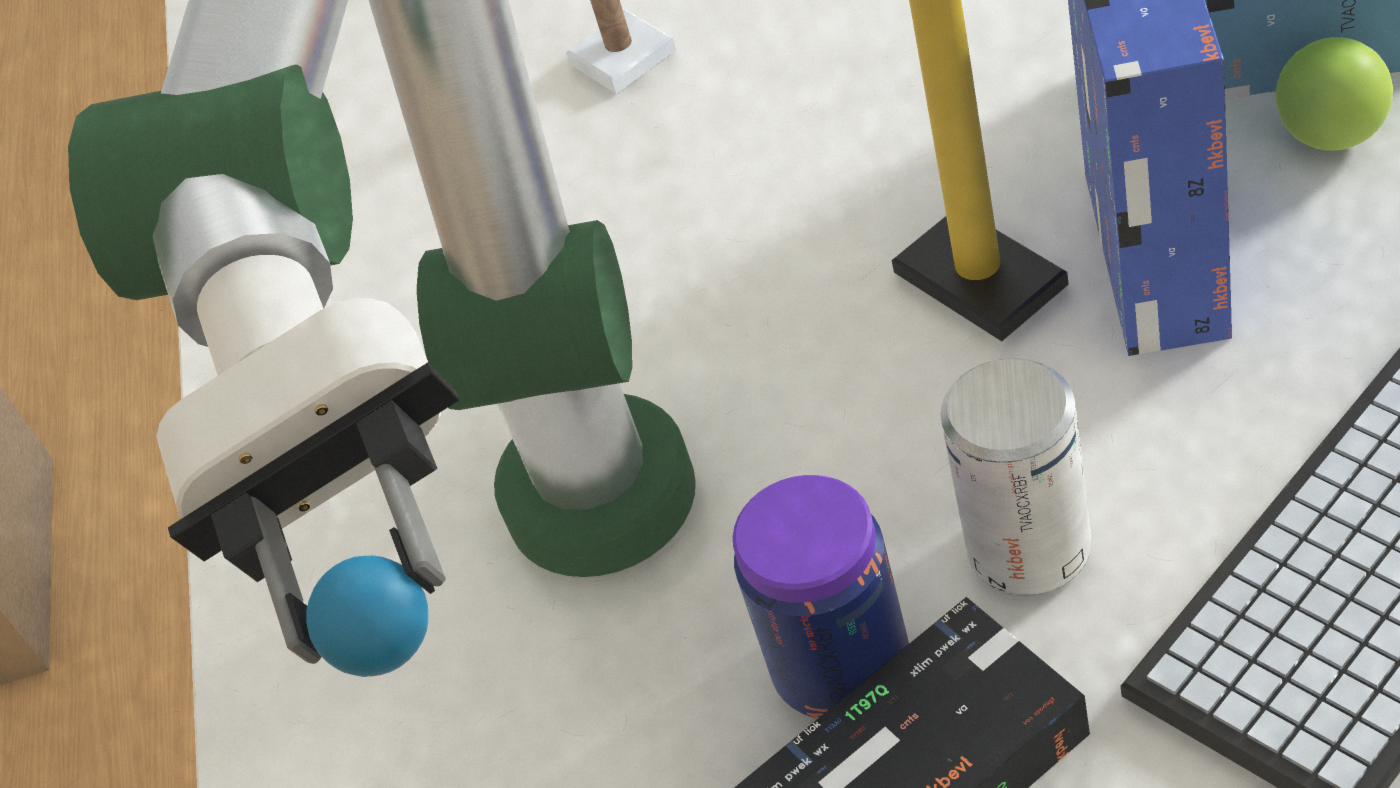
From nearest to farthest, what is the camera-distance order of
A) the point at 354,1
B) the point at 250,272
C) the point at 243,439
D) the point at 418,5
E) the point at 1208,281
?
the point at 243,439 → the point at 250,272 → the point at 418,5 → the point at 1208,281 → the point at 354,1

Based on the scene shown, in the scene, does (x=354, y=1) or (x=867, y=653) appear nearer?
(x=867, y=653)

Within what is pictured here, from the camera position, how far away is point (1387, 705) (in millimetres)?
982

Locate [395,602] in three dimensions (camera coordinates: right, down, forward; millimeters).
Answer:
(-105, 72, 714)

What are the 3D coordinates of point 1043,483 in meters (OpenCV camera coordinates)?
(0.169, 0.044, 1.012)

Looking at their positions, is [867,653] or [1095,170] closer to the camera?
[867,653]

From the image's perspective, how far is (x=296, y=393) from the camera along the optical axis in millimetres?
760

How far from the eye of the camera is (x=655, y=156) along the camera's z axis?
1371 millimetres

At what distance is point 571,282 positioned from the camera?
1.026 m

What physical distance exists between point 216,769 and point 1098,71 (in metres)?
0.599

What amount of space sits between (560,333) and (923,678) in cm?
24.9

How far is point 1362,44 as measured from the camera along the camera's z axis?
1213 mm

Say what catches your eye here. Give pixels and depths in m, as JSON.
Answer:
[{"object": "can", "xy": [1018, 475], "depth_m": 1.004}]

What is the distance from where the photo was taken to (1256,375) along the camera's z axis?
3.763 ft

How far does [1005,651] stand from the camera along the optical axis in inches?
40.20

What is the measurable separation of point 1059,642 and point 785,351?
266 mm

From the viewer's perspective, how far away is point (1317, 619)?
102.3 centimetres

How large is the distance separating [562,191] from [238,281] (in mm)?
575
